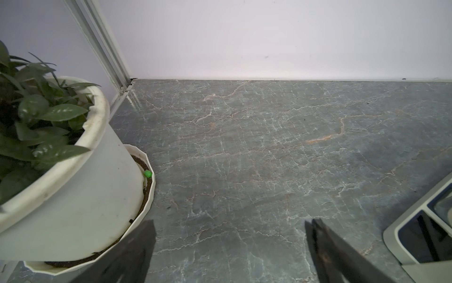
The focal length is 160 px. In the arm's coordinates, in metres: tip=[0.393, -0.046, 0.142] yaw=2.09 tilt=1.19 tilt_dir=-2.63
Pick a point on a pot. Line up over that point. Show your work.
Pot: at (73, 195)
Where the gripper would land: (228, 259)
Offset right in the picture ≈ -0.124 m
Offset up in the picture ≈ 0.028 m
Picture right, in the arm's axes = (cos(yaw), sin(yaw)) = (cos(2.09), sin(2.09)) = (-0.496, 0.868)
Picture up, in the arm's axes = (-sin(yaw), cos(yaw)) = (-0.868, -0.496)
Move = offset right * picture right + offset up * picture up = -0.124 * (-0.496, 0.868) + 0.028 * (-0.868, -0.496) = (0.037, -0.122) m
Target = tip + move = (0.393, -0.046) + (0.037, -0.122) = (0.430, -0.168) m
Length of the move = sqrt(0.037^2 + (-0.122)^2) = 0.127 m
Lined up before moving (within 0.02 m)? 0.127 >= 0.02, so no
